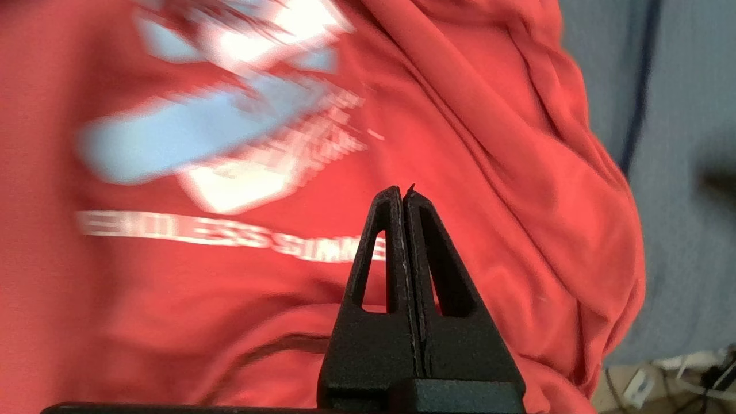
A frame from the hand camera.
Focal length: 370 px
closer one (the surface at <39, 81>, the surface at <453, 63>):
the surface at <39, 81>
which farther the surface at <20, 329> vs the surface at <518, 103>:
the surface at <518, 103>
farther item, the surface at <651, 176> vs the surface at <480, 117>:
the surface at <651, 176>
